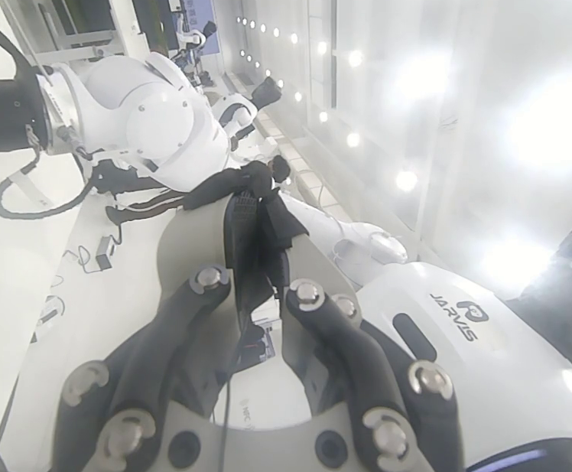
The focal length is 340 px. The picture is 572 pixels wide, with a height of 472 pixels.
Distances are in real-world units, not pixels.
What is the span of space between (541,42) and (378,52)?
2.36m

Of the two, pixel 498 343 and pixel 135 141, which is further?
pixel 498 343

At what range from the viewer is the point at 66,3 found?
2.28 metres

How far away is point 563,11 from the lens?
3.80m

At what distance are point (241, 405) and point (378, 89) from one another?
6.40 meters

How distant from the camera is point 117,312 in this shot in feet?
8.57

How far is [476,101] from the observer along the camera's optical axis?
4.82m

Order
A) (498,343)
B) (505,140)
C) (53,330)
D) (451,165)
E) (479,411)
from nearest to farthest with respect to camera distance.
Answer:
(479,411) < (498,343) < (53,330) < (505,140) < (451,165)

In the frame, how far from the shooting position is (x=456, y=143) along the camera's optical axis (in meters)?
5.24

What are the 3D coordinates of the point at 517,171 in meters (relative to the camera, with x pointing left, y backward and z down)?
(-3.114, -4.764, -0.902)

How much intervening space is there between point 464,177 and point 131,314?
4955 millimetres

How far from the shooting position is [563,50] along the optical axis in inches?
154.51

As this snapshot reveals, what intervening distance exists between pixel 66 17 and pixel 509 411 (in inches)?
129.34

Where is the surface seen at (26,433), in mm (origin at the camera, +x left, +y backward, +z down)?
(1060, -1400, 792)

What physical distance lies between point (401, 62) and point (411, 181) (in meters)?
1.98

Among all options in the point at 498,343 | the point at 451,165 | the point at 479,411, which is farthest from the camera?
the point at 451,165

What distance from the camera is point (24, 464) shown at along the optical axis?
1363mm

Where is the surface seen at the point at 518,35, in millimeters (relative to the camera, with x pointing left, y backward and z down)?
(-2861, -4187, -2496)

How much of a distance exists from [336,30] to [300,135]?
2115 mm

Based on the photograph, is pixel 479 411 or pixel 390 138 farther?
pixel 390 138

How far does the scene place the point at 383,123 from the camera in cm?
609.9

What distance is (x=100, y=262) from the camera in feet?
7.66

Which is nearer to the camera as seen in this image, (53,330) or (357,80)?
(53,330)
